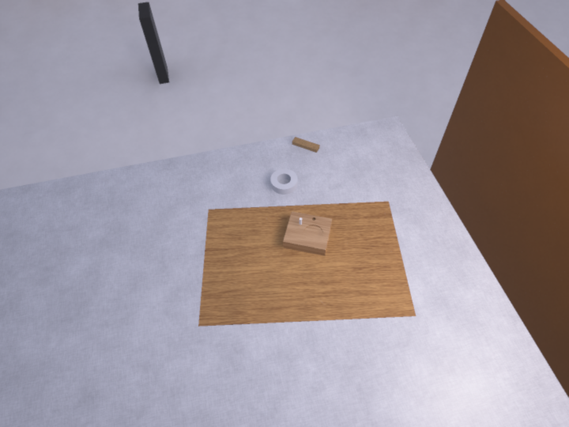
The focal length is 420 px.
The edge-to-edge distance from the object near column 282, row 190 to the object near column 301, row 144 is 94 mm.
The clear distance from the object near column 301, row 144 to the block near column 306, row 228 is 207 mm.
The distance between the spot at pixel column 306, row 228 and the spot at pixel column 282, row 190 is 121 mm.
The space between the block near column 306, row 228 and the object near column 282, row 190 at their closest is 68 mm.
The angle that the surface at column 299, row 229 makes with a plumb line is 90°.
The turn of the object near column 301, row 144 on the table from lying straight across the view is 27°.
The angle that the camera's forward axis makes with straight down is 36°.
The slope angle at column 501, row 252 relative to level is 90°.
